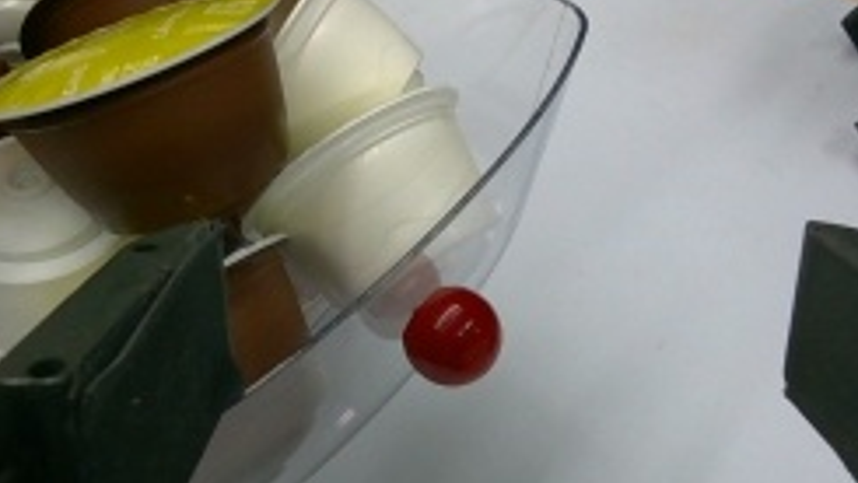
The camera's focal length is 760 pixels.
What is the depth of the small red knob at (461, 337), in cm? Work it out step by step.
Actual size ~ 1.7 cm
Opposite edges: (404, 337), (499, 337)
Size in pixels = 499 - 404 = 95 px
Distance from the camera = focal length * actual size / size in pixels = 760 * 1.7 / 95 = 13.6 cm
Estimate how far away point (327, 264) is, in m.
0.139
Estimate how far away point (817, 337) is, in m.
0.091
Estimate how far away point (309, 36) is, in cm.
15.3
